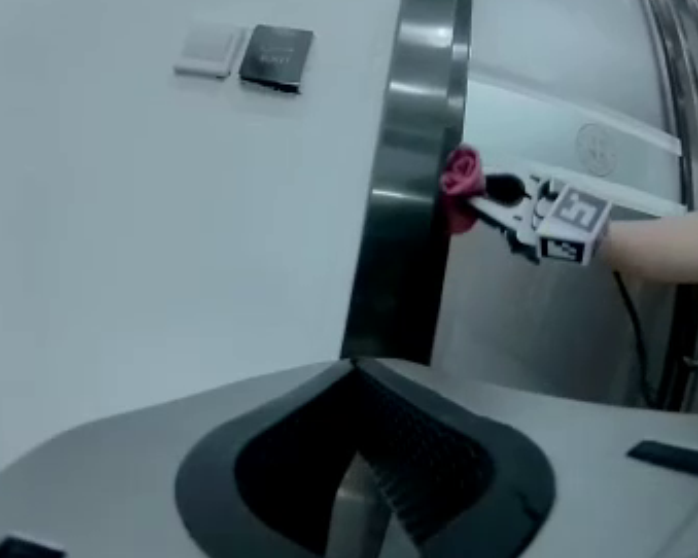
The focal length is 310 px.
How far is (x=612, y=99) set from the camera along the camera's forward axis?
0.521 meters

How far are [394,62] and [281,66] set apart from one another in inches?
5.73

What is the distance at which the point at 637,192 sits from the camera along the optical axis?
548mm

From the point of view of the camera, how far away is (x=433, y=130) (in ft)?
1.045

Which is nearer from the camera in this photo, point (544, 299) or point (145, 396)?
point (145, 396)

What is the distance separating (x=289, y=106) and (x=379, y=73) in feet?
0.418

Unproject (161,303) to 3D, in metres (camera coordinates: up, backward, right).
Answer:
(-0.039, -0.366, -0.230)

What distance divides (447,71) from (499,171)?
6.11 inches

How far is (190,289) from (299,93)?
27.8 cm

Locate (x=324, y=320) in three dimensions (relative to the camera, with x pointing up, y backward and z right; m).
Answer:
(-0.048, -0.370, -0.029)

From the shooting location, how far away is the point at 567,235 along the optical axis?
29.5cm

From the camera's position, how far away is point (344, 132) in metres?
0.348

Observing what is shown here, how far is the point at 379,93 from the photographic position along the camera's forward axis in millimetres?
342

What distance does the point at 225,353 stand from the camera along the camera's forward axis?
1.221ft

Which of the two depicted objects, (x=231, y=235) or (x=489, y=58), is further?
(x=489, y=58)

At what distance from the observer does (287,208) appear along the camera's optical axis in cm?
35.7

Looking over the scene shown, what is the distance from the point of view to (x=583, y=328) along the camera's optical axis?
58.0 cm

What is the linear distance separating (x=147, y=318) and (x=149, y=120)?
0.257 meters

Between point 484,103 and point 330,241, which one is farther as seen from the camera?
point 484,103

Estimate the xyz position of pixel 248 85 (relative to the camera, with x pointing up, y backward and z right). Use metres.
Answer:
(0.242, -0.339, -0.136)

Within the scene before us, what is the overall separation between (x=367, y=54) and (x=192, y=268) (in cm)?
35.5
